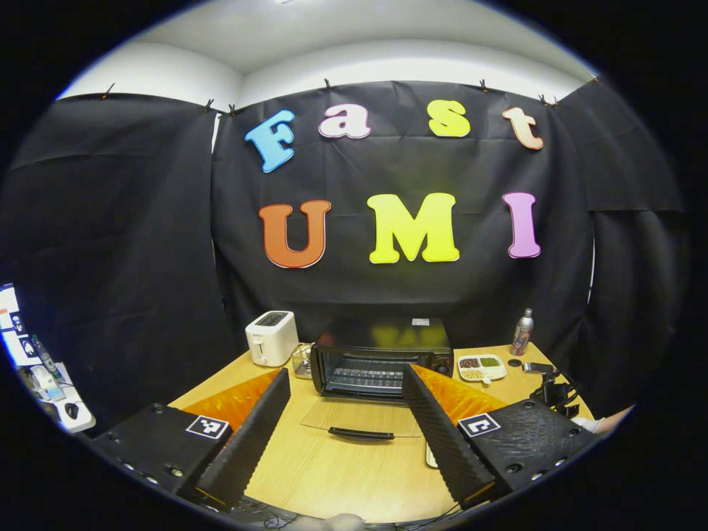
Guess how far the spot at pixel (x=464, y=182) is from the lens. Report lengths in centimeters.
Approx. 74.3 centimeters.
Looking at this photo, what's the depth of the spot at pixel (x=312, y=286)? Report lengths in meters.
Approx. 0.865 meters.
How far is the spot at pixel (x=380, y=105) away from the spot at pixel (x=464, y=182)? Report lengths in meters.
Approx. 0.491 meters.
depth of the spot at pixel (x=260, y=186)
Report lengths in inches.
Approx. 34.5 inches.
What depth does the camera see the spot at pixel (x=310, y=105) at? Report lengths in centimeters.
Approx. 79.3 centimeters.
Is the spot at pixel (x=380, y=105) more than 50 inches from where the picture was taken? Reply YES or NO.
NO.
